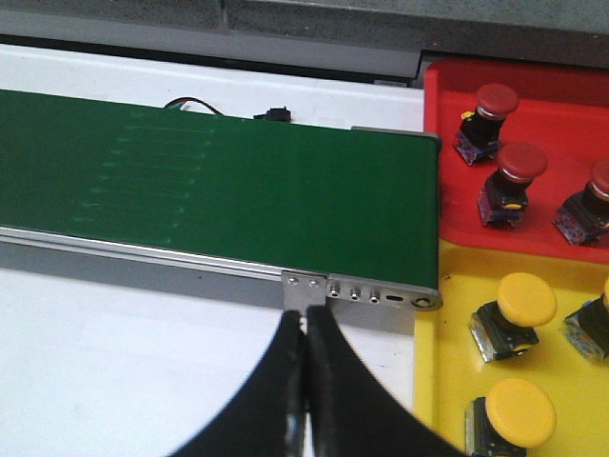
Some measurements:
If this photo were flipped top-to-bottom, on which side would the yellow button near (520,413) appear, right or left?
Right.
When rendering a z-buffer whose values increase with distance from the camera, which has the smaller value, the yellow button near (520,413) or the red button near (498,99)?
The yellow button.
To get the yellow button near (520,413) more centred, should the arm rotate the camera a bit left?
No.
